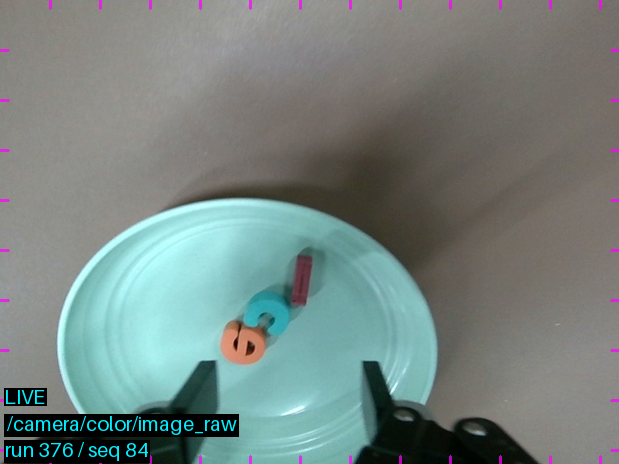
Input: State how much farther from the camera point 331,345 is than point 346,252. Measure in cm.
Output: Point 331,345 is 2.9 cm farther back.
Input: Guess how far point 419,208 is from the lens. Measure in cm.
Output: The depth is 19.5 cm.
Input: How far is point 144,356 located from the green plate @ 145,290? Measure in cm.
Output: They're about 4.3 cm apart.
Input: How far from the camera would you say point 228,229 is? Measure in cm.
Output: Looks like 18.0 cm.
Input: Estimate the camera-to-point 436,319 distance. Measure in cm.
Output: The camera is 22.2 cm from point 436,319.
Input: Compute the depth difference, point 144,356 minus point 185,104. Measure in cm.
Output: 3.9 cm more distance.
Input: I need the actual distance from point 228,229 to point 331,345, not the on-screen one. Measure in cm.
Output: Just about 9.1 cm.
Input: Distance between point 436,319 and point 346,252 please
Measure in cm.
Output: I'd say 7.9 cm.
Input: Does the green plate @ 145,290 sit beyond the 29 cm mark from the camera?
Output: no
